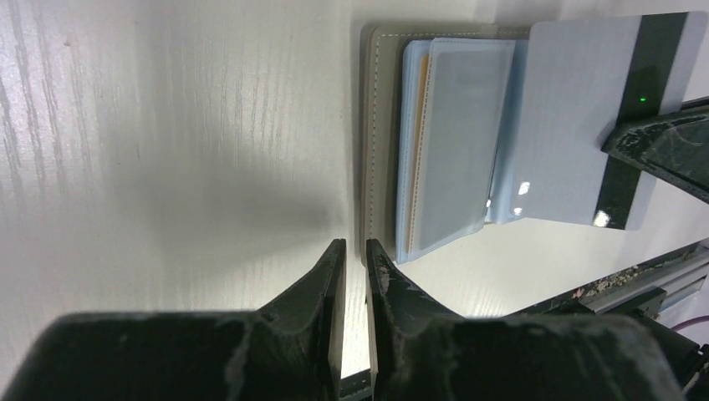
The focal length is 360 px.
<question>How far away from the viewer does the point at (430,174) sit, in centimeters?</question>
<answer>15.3 centimeters</answer>
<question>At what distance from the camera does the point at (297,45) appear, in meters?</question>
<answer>0.121 meters</answer>
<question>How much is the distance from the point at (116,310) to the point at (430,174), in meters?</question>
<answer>0.127 meters</answer>
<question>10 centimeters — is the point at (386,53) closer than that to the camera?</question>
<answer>nope</answer>
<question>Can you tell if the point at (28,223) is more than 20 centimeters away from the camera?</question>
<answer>nope</answer>
